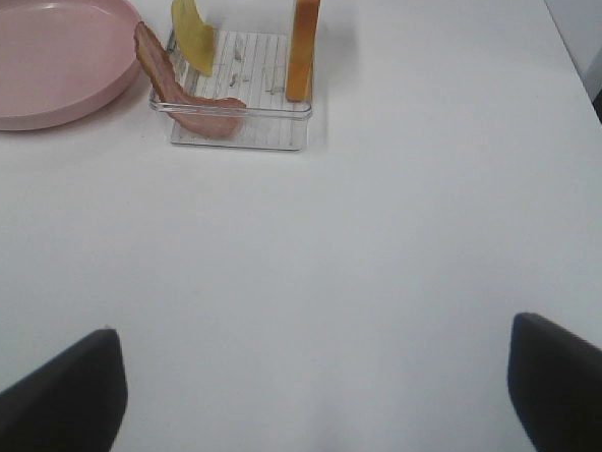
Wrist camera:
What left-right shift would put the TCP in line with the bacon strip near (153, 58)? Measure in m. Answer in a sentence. The arm's lateral step to align the jaws with the bacon strip near (153, 58) is 0.119 m left.
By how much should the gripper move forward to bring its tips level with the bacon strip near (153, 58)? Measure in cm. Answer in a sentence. Measured along the approach axis, the fingertips are short of the bacon strip near (153, 58) by 33.2 cm.
